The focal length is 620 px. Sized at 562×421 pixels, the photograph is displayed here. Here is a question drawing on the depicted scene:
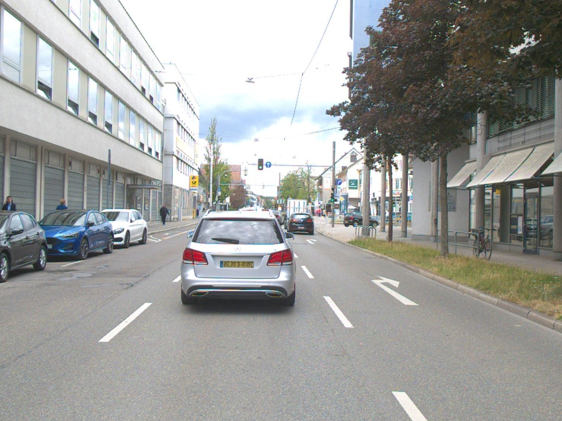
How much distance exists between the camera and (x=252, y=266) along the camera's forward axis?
889cm

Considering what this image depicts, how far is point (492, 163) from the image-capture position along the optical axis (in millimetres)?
27363

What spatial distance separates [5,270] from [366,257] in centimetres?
1283

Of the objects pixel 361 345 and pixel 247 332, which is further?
pixel 247 332

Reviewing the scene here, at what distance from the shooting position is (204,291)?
8.86 meters

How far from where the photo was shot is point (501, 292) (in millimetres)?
11683

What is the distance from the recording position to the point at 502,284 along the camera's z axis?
12.1 m

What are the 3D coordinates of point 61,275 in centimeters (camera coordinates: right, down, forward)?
(-506, 143, 1414)

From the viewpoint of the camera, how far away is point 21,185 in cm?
2457

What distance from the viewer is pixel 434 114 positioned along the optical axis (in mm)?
17450

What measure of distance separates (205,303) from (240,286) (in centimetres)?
71

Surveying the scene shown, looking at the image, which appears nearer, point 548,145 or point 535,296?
point 535,296

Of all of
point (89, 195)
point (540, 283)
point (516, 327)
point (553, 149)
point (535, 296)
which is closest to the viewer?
point (516, 327)

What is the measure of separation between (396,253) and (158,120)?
34392 millimetres

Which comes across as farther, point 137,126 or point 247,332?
point 137,126

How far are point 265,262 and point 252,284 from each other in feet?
1.19

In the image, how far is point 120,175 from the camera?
1663 inches

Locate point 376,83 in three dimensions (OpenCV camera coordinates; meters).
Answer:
(3.17, -3.99, 20.50)

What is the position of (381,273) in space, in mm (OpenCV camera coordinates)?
(2645, 1585, 16327)

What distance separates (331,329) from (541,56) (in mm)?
9676

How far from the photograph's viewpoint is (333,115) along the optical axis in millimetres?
29727

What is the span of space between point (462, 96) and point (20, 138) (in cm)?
1646

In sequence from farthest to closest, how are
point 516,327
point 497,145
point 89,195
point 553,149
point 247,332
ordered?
point 89,195
point 497,145
point 553,149
point 516,327
point 247,332
